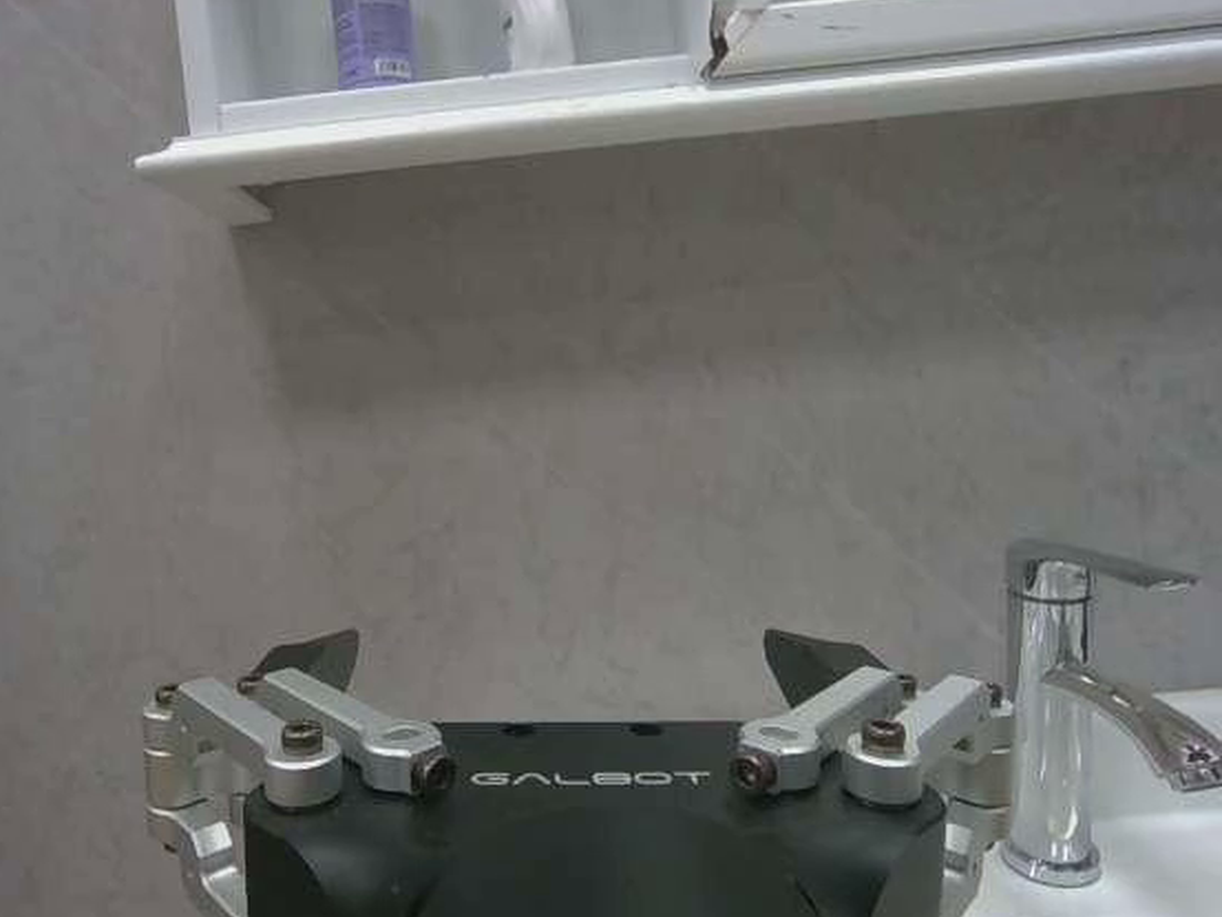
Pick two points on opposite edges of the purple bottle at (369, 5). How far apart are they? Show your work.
Physical size ~ 4.4 cm
Edge pixels: (330, 9), (409, 2)
Size in the image = sqrt((409 - 330)**2 + (9 - 2)**2) = 79 px
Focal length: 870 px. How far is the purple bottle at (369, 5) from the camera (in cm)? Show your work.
Depth = focal length * physical size / size in the image = 870 * 4.4 / 79 = 48.5 cm
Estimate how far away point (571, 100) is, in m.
0.44
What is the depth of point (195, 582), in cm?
58.0
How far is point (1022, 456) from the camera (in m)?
0.56
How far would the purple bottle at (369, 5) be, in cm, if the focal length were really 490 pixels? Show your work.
Depth = focal length * physical size / size in the image = 490 * 4.4 / 79 = 27.3 cm
